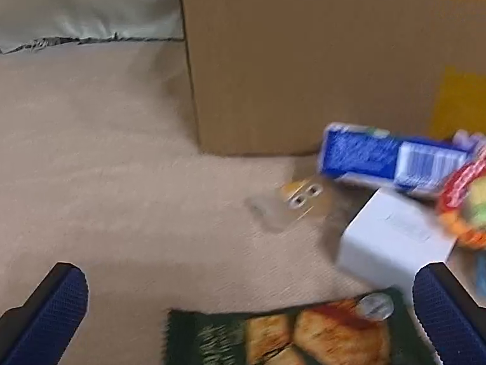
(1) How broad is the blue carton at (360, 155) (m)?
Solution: roughly 0.023 metres
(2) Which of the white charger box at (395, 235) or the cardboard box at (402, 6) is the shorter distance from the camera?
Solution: the white charger box
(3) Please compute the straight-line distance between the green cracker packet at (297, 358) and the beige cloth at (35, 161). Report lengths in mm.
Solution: roughly 213 millimetres
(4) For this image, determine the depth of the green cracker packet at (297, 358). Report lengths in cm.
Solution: roughly 11.9 centimetres
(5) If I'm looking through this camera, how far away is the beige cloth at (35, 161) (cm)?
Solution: roughly 24.0 centimetres
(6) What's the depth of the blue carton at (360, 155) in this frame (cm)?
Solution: roughly 17.4 centimetres
